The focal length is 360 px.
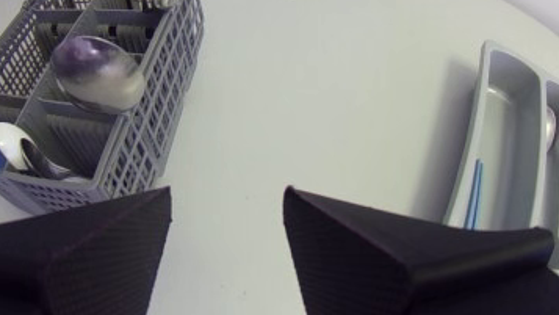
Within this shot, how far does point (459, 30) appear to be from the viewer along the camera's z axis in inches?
17.44

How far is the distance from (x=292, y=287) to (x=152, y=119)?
16.7 centimetres

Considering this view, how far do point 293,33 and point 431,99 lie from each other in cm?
18.1

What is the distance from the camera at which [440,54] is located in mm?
413

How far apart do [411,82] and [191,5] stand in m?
0.254

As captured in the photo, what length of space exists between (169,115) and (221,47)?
14.0cm

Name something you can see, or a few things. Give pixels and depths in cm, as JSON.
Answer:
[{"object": "basket", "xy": [83, 74], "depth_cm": 17.8}, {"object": "organizer", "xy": [514, 96], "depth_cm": 37.0}]

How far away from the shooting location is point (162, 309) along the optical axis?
0.249 m

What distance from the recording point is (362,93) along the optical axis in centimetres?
37.0

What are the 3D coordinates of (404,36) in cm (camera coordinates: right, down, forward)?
(16.7, -15.0, 42.4)

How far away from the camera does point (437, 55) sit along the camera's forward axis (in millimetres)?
411

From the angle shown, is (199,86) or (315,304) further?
(199,86)

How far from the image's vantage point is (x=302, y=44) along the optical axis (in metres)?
0.401

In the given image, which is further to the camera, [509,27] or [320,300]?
[509,27]

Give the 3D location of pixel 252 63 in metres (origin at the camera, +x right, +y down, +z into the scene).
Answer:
(-0.028, -0.103, 0.380)

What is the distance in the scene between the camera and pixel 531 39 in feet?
1.504

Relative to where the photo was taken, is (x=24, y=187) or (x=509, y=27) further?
(x=509, y=27)

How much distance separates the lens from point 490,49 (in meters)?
0.342
